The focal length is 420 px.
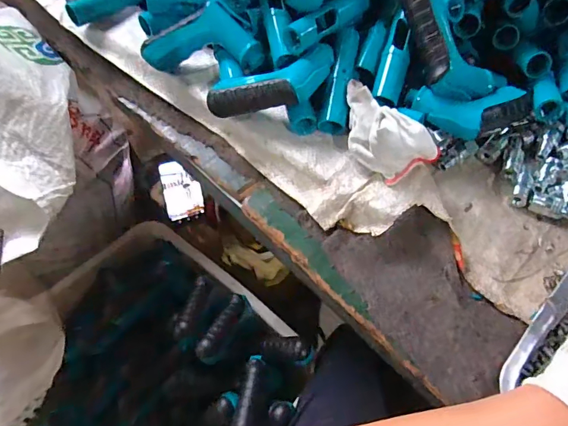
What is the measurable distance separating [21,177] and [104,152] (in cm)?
22.5

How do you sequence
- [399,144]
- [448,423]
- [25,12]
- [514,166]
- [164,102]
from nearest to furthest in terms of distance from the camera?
1. [448,423]
2. [399,144]
3. [514,166]
4. [164,102]
5. [25,12]

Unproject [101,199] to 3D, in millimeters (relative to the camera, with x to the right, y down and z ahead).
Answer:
(-298, -23, 710)

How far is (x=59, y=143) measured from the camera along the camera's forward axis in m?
0.500

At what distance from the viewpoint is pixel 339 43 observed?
0.459m

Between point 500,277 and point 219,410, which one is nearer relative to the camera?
point 500,277

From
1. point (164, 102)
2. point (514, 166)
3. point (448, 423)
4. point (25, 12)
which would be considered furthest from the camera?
point (25, 12)

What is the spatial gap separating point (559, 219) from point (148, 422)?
1.919 feet

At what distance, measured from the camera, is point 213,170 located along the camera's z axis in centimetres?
49.4

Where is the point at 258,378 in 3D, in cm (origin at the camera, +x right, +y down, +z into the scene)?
(-3.3, 22.4, 57.9)

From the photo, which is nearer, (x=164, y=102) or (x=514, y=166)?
(x=514, y=166)

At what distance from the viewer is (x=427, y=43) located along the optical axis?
425 mm

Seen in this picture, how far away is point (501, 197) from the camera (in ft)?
1.489

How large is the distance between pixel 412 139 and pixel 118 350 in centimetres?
49.6

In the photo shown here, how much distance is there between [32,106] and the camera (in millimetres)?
495

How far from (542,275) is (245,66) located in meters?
0.385

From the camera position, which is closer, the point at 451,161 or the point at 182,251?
the point at 451,161

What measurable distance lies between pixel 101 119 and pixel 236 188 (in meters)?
0.305

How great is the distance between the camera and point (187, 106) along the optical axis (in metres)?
0.523

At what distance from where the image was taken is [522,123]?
0.489 m

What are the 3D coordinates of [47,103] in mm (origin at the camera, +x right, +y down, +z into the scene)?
(-272, -127, 502)

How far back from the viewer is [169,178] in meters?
0.874

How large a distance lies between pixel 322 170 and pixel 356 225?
6.7cm
